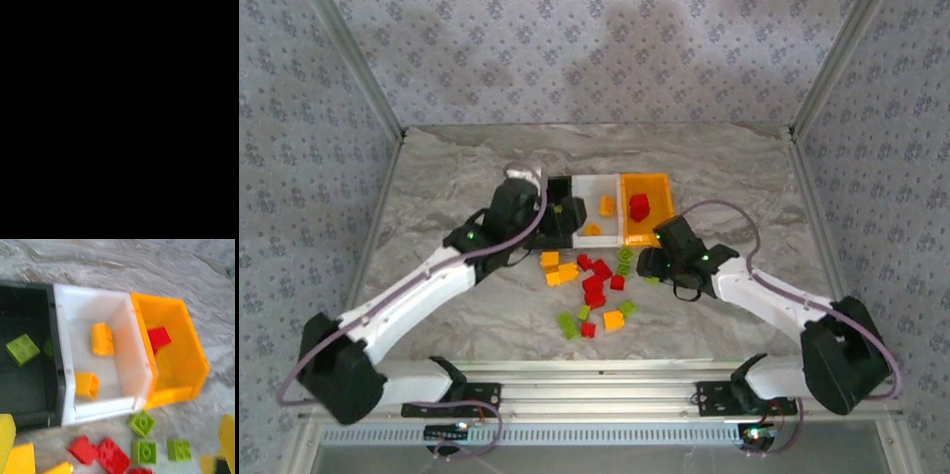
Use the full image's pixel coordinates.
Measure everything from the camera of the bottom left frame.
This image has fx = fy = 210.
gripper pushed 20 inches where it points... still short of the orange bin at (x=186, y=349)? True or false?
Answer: false
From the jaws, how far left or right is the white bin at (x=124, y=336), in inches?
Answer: 0.5 inches to the right, approximately.
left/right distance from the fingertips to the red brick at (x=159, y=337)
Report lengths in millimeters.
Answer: 70 millimeters to the right, roughly.
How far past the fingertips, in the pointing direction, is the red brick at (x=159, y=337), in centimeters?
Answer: About 24.2 centimeters.
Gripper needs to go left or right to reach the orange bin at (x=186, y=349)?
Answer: Easy: right.
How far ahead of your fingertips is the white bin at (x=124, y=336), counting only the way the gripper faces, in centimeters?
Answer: That'd be 23.7 centimeters.
